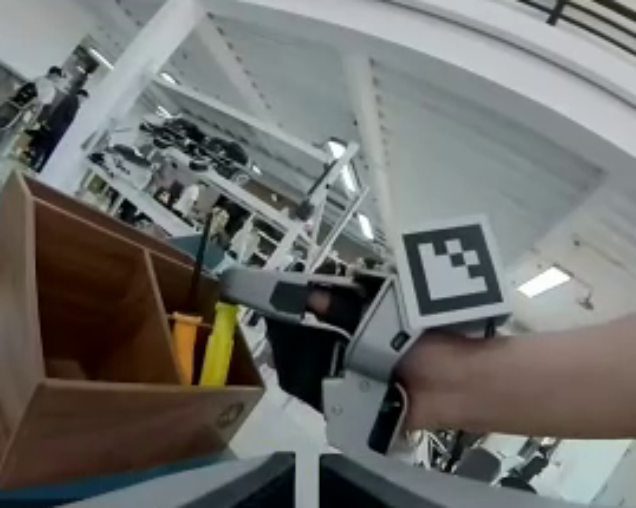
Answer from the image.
Where in the image can you see a screwdriver? Write 'unknown' for anything that's not in the picture. (x=216, y=346)
